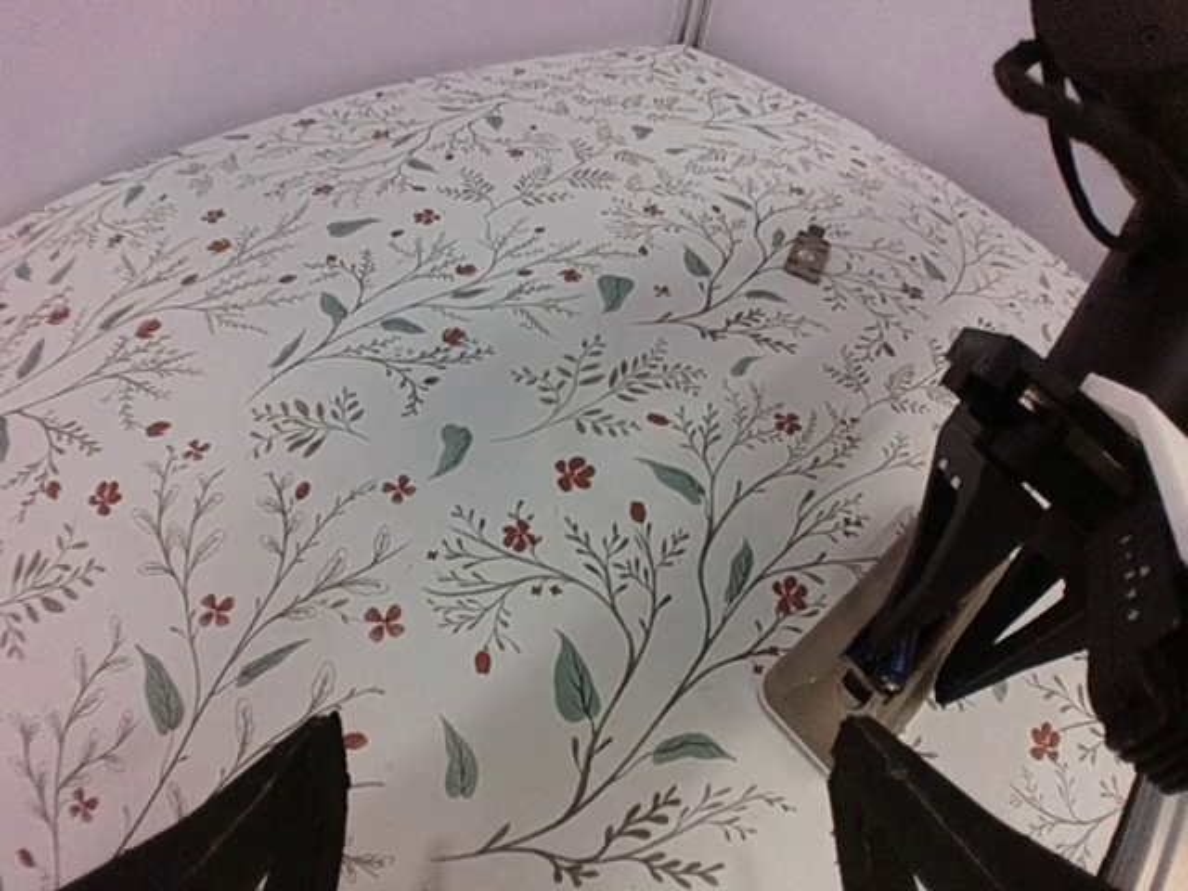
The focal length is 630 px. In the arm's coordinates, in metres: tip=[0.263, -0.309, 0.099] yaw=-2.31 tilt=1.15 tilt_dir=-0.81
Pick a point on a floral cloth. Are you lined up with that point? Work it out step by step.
Floral cloth: at (431, 407)
Spot straight below the gripper: (546, 815)
Gap right in the picture ≈ -0.054 m
Gap up in the picture ≈ 0.158 m
Picture right, in the arm's axes = (cos(yaw), sin(yaw)) = (cos(-2.31), sin(-2.31)) = (-0.674, -0.739)
Picture up, in the arm's axes = (-sin(yaw), cos(yaw)) = (0.739, -0.674)
Move = gap right * picture right + gap up * picture up = -0.054 * (-0.674, -0.739) + 0.158 * (0.739, -0.674) = (0.153, -0.067) m
New position = tip + move = (0.263, -0.309) + (0.153, -0.067) = (0.416, -0.376) m
Distance to move = sqrt(0.153^2 + (-0.067)^2) = 0.167 m
Lined up (within 0.02 m)? 0.167 >= 0.02, so no
